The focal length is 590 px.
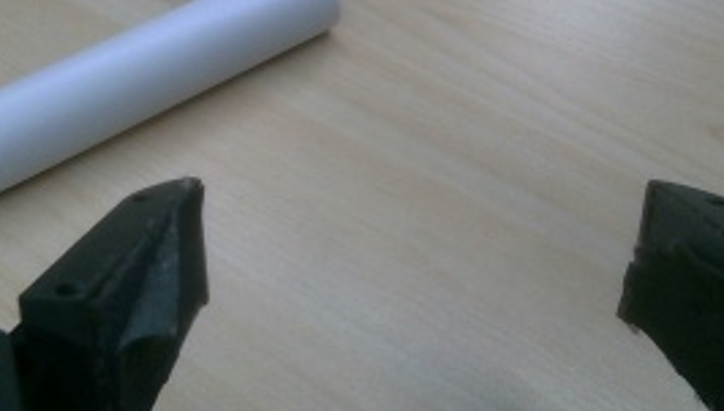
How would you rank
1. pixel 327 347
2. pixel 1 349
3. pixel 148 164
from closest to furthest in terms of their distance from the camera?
pixel 1 349 < pixel 327 347 < pixel 148 164

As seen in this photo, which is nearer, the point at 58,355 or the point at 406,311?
the point at 58,355

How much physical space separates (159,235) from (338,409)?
8.0cm

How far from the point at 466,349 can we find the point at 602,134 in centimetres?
8.4

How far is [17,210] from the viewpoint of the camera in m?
0.17

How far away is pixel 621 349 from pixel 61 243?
0.492 ft

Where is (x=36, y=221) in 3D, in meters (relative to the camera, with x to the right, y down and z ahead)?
(-0.090, 0.004, 0.165)

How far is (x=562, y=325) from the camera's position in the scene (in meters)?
0.15

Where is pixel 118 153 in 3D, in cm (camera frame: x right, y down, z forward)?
(-7.3, -1.6, 17.6)

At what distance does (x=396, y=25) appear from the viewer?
206mm

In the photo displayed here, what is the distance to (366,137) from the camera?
18.2 cm

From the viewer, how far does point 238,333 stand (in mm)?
151

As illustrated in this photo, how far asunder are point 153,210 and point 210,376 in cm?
7.5

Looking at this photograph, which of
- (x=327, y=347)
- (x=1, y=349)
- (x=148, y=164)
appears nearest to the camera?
(x=1, y=349)

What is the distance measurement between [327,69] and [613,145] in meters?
0.09

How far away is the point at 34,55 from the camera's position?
19.5 centimetres

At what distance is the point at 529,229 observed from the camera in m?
0.17

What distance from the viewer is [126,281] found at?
7.0 centimetres

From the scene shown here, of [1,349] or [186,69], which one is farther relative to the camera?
[186,69]

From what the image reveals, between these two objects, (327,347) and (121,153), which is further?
(121,153)

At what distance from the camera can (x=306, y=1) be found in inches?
7.27

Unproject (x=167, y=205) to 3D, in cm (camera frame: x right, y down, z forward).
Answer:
(-2.8, 0.0, 8.4)

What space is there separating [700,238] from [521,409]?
0.08 m
